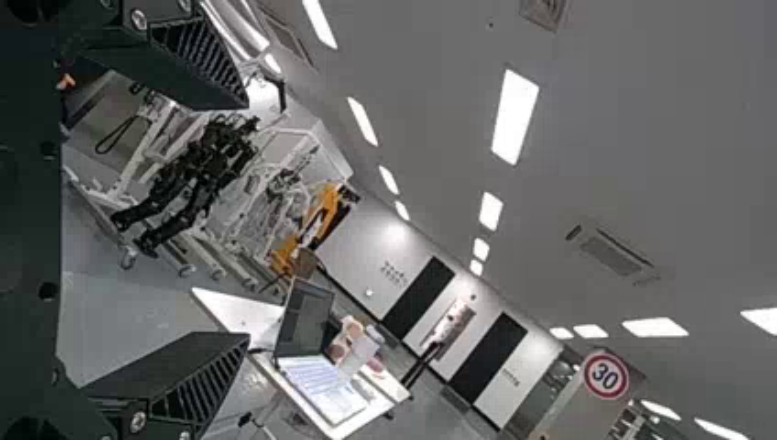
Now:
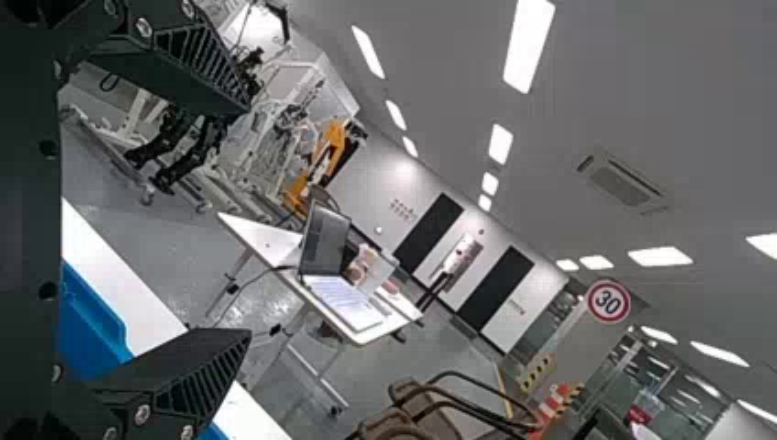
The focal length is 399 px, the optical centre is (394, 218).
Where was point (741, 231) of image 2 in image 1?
[736, 305]
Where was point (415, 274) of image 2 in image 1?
[405, 340]
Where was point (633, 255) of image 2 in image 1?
[627, 325]
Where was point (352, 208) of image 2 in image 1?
[342, 270]
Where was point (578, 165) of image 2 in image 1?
[567, 234]
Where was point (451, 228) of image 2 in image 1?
[443, 292]
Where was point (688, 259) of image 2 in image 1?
[682, 331]
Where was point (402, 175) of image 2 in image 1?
[394, 237]
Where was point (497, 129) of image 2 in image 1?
[487, 196]
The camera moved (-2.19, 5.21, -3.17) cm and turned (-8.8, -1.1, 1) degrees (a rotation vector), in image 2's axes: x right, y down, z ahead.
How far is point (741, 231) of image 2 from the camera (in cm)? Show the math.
Match in image 1: (736, 305)
Lens distortion: small
Corrected for the turn = (736, 305) rotated by (8.8, 1.1, -1) degrees = (743, 237)
Parallax in y = 237 - 231 = 6 px, too small to triangulate
Depth ≈ 330.8 cm
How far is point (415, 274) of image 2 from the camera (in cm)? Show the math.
Match in image 1: (405, 340)
Lens distortion: small
Corrected for the turn = (405, 340) rotated by (8.8, 1.1, -1) degrees = (414, 275)
Parallax in x = 414 - 415 = -1 px, too small to triangulate
Depth ≈ 824.4 cm
